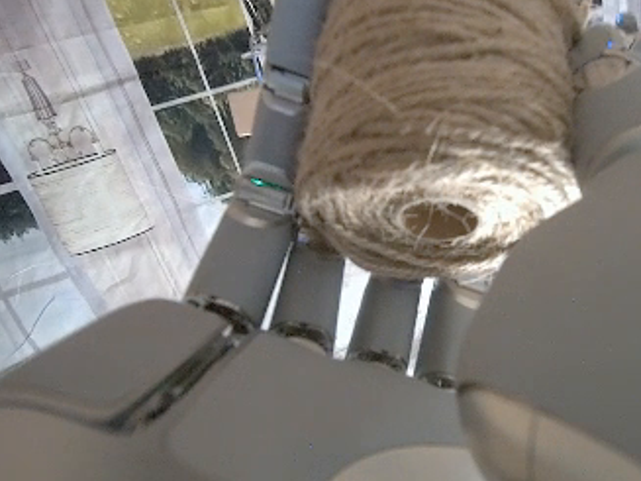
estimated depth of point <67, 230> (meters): 0.693
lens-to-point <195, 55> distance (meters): 0.635
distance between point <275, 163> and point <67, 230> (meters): 0.666
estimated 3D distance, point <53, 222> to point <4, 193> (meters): 0.060
